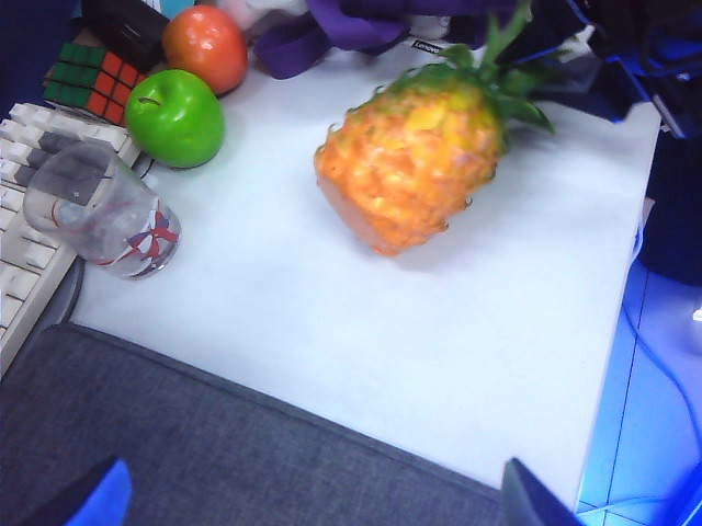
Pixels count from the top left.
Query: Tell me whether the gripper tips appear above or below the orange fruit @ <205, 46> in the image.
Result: Below.
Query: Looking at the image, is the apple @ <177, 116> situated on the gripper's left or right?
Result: left
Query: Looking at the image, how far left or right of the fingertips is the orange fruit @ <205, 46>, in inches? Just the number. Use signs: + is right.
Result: -5.1
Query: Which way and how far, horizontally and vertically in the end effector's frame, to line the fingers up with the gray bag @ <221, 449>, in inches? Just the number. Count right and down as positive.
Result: -3.2, 6.9
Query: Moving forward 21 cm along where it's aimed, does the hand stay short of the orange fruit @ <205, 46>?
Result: Yep.
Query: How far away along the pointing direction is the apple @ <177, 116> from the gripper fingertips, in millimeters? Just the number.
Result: 353
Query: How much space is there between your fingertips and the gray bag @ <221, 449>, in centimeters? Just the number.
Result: 24.7
